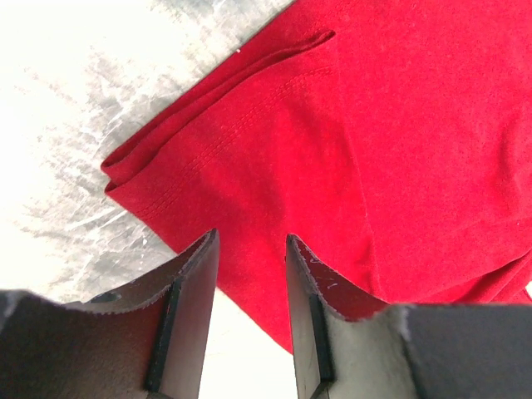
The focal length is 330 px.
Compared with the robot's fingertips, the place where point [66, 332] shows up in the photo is lower.
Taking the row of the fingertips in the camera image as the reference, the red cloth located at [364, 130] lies above it.
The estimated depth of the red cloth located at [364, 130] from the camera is 22.9 cm.
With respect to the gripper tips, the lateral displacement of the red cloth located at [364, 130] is 7.5 cm right.
